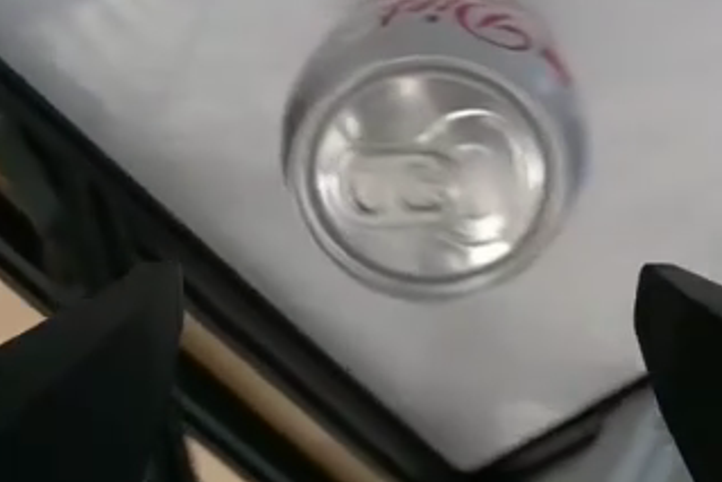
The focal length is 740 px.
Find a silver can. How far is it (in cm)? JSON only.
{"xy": [433, 139], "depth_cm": 14.0}
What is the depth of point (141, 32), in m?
0.276
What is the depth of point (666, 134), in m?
0.260
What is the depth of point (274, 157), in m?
0.290
